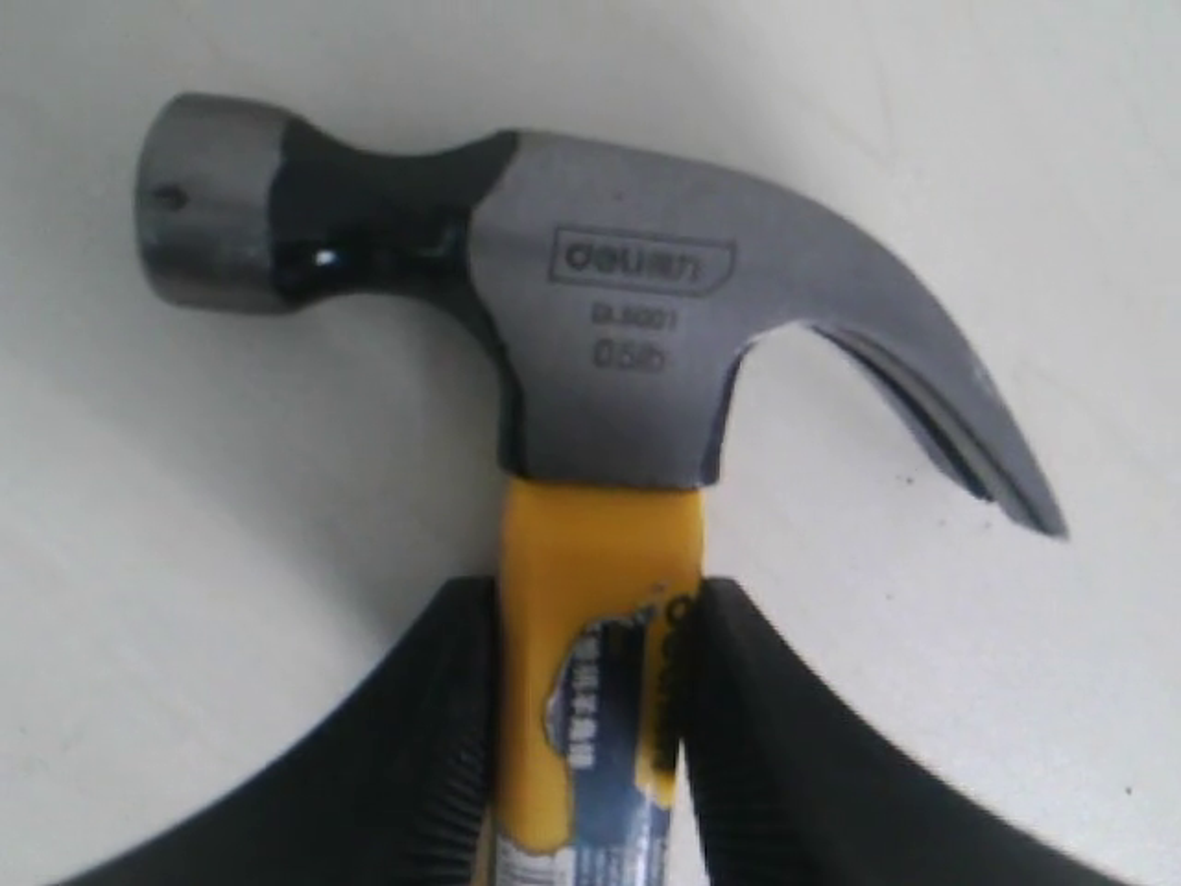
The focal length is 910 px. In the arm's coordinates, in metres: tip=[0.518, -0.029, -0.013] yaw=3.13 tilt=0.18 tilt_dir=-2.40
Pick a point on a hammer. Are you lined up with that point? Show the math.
Hammer: pixel (609, 296)
Spot straight below the gripper: (600, 644)
Error right in the picture ≈ -0.001 m
Error up in the picture ≈ 0.047 m
Picture right, in the arm's axes = (cos(yaw), sin(yaw)) = (cos(3.13), sin(3.13)) = (-1.000, 0.012)
Picture up, in the arm's axes = (-sin(yaw), cos(yaw)) = (-0.012, -1.000)
Move = error right × picture right + error up × picture up = -0.001 × (-1.000, 0.012) + 0.047 × (-0.012, -1.000) = (0.000, -0.047) m
Target = tip + move = (0.518, -0.029) + (0.000, -0.047) = (0.518, -0.076) m
Length of the move = √(0.000² + (-0.047)²) = 0.047 m
Lined up (within 0.02 m)? 0.047 ≥ 0.02, so no
